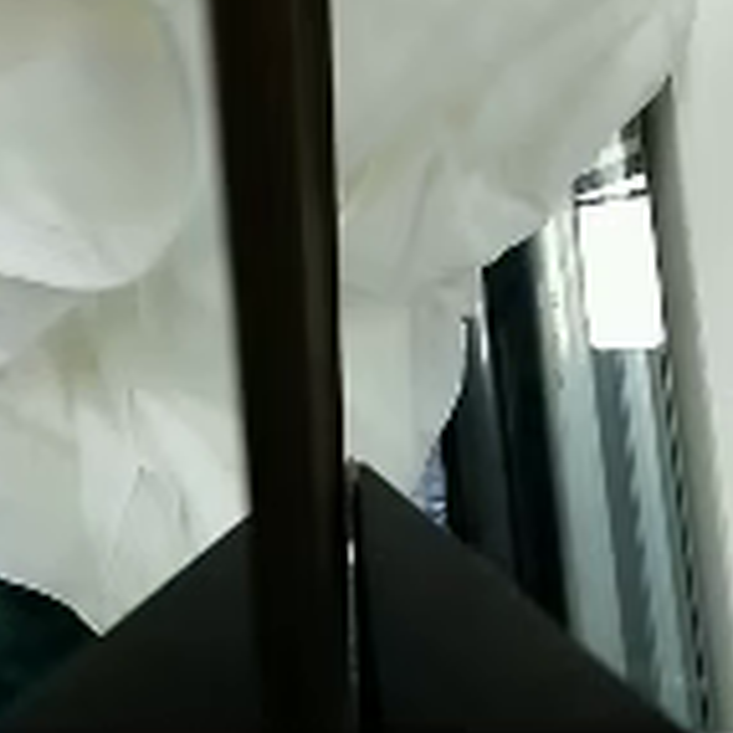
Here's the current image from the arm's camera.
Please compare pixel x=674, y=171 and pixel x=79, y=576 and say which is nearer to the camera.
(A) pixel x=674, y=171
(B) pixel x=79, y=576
B
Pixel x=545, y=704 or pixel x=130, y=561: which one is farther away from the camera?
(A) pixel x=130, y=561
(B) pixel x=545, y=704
A
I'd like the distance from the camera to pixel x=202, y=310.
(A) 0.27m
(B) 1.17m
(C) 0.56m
A
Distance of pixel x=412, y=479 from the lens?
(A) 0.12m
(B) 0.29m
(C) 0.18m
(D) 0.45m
B
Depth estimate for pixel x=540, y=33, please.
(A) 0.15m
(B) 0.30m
B
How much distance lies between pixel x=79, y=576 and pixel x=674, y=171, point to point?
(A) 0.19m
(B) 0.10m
A
